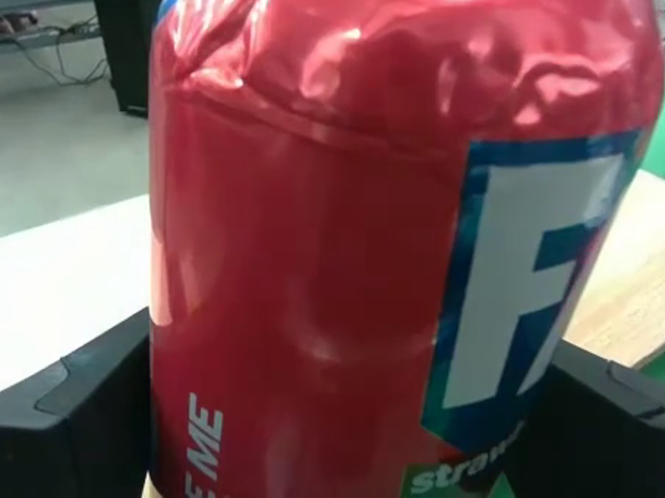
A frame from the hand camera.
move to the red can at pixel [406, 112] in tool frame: right: 0.2 centimeters, then up: 5.1 centimeters, then back: 5.2 centimeters
